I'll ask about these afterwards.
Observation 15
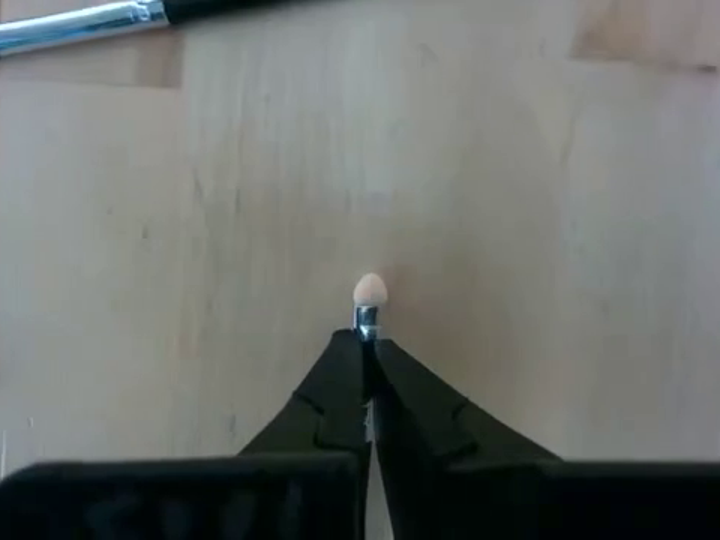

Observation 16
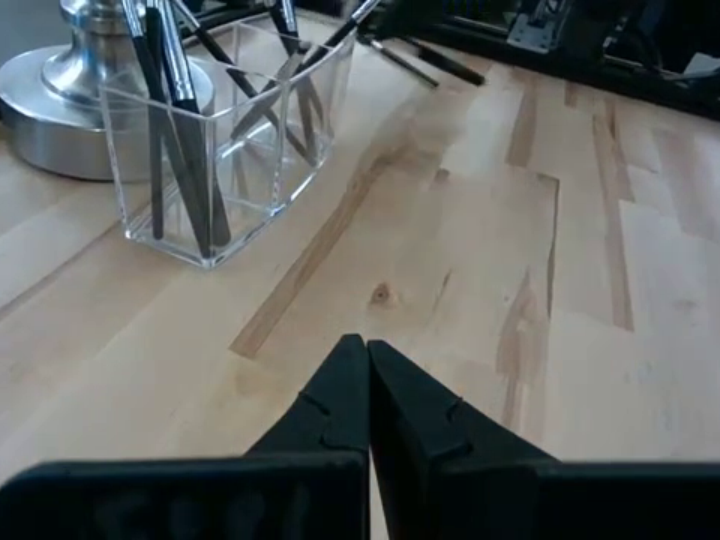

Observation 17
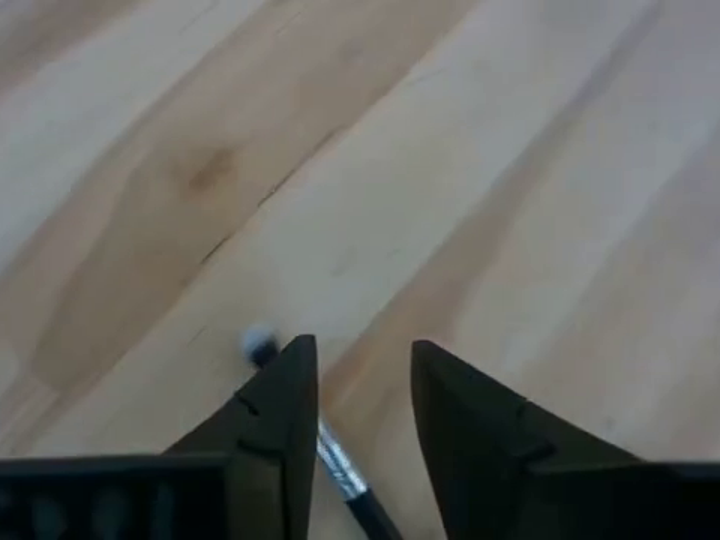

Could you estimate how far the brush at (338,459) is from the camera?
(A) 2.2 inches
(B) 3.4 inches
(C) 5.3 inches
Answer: (C) 5.3 inches
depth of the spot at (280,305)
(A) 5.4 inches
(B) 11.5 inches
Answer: (A) 5.4 inches
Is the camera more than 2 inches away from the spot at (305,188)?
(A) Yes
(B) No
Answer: (A) Yes
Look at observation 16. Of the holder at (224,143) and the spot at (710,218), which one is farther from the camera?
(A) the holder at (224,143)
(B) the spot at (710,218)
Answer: (B) the spot at (710,218)
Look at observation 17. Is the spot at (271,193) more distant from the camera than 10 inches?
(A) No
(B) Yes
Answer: (A) No
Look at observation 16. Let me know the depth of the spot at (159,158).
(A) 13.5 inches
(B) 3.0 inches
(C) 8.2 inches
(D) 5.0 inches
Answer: (C) 8.2 inches
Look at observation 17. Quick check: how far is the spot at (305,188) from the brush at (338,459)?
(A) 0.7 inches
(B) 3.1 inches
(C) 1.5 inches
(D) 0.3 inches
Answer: (B) 3.1 inches
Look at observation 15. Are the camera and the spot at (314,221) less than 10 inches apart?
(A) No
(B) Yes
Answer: (B) Yes
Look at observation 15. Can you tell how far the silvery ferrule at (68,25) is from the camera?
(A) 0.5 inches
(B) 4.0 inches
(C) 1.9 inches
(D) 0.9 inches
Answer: (B) 4.0 inches
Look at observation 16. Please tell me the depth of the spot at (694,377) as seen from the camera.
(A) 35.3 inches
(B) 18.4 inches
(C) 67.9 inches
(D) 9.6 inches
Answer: (D) 9.6 inches
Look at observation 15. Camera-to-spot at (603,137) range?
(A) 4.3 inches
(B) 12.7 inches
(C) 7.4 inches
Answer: (A) 4.3 inches
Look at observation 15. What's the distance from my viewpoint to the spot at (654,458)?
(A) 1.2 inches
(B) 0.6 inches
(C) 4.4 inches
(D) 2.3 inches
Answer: (C) 4.4 inches
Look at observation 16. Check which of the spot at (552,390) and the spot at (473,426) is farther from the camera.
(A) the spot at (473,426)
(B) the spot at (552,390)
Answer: (B) the spot at (552,390)
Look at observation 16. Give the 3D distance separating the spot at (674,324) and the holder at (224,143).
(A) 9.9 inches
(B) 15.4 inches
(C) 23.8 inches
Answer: (A) 9.9 inches
